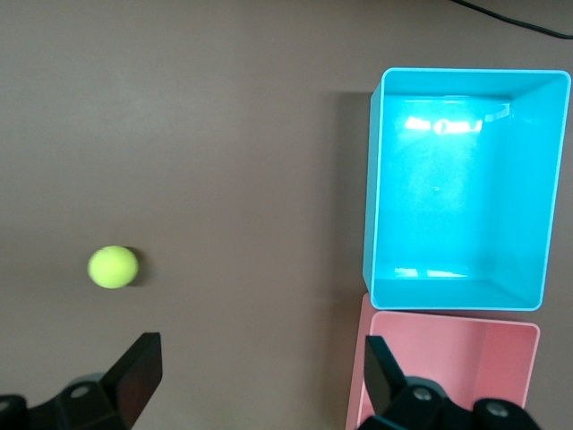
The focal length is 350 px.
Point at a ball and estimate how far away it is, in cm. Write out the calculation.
Pixel: (114, 265)
Edge pixels: (113, 245), (113, 288)
Span in pixels = 288 - 245 = 43 px
True span: about 6.1 cm
Depth = focal length * true span / span in pixels = 350 * 6.1 / 43 = 49.7 cm
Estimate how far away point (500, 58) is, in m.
0.512
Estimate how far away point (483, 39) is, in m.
0.506
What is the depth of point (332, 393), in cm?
58.1
